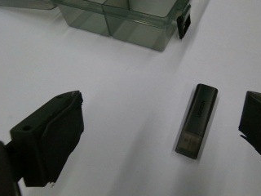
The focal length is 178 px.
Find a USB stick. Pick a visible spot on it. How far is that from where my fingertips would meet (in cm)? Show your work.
Where the fingertips would meet: pixel (164, 101), depth ~ 11.2 cm
USB stick: pixel (197, 119), depth ~ 13.7 cm
Forward = object depth - fingertip depth = 13.7 - 11.2 = 2.5 cm
Right of the fingertips ~ 2.8 cm
Down from the fingertips ~ 1.5 cm
Total distance = sqrt(forward**2 + right**2 + down**2) = sqrt(2.5**2 + 2.8**2 + 1.5**2) = 4.0 cm
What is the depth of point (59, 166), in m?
0.073
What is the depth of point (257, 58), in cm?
17.8
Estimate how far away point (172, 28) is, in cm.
18.3
